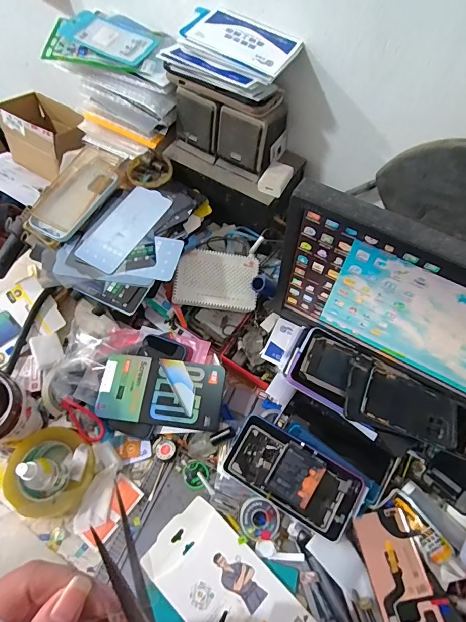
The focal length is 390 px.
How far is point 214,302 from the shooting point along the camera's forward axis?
64.8 cm

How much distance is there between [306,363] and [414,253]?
24.4 centimetres

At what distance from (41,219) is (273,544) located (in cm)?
59.8

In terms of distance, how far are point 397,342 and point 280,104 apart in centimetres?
38.8

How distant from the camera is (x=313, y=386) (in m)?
0.561

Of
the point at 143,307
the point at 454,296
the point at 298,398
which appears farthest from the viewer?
the point at 143,307

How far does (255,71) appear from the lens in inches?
20.65

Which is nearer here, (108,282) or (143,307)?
(108,282)

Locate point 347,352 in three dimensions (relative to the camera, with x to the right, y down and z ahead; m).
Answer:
(0.172, 0.063, 0.589)

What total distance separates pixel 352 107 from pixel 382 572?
2.120 feet

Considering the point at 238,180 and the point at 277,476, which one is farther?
the point at 238,180

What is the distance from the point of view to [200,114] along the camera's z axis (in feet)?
2.057

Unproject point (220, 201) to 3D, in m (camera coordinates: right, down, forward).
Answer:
(-0.022, -0.192, 0.689)

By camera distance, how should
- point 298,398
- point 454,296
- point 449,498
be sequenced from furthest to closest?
point 298,398, point 449,498, point 454,296

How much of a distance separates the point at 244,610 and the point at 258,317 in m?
0.415

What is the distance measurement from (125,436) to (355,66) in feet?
2.072

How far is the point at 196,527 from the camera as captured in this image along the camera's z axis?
0.553 meters

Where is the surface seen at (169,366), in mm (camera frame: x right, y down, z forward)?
(-101, 88, 625)

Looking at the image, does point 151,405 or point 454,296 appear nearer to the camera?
point 454,296

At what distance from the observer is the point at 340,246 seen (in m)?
0.434

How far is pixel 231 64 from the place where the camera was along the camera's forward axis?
53.7 cm

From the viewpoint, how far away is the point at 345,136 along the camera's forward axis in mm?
617

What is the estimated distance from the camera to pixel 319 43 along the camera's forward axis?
53.0cm
